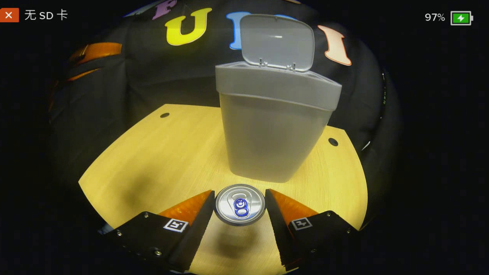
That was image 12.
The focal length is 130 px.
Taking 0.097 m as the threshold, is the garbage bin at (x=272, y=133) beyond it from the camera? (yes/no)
yes
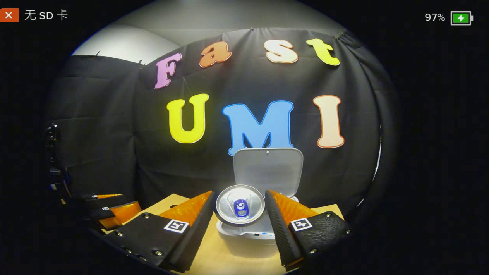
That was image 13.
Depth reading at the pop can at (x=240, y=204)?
0.12 m
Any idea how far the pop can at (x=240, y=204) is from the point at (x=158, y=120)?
0.78 m
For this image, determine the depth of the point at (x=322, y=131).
0.52 m
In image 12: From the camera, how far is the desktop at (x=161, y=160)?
0.32 m
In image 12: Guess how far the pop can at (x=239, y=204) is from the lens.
0.11 m
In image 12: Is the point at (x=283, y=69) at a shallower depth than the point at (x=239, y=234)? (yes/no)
no
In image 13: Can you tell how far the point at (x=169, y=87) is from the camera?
0.62 m
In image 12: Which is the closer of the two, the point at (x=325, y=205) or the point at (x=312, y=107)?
the point at (x=312, y=107)
